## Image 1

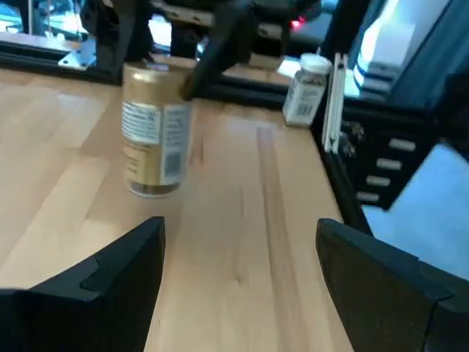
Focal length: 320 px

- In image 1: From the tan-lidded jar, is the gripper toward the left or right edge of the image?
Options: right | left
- right
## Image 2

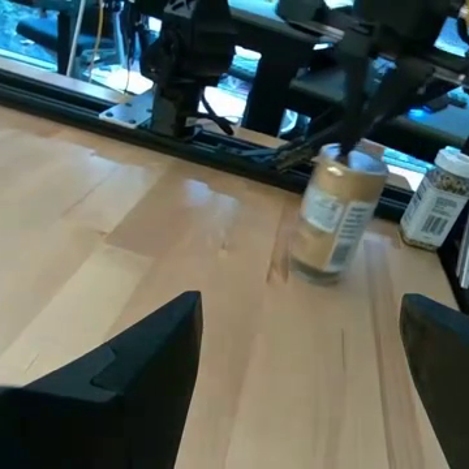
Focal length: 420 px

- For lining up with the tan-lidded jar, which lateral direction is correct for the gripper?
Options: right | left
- right
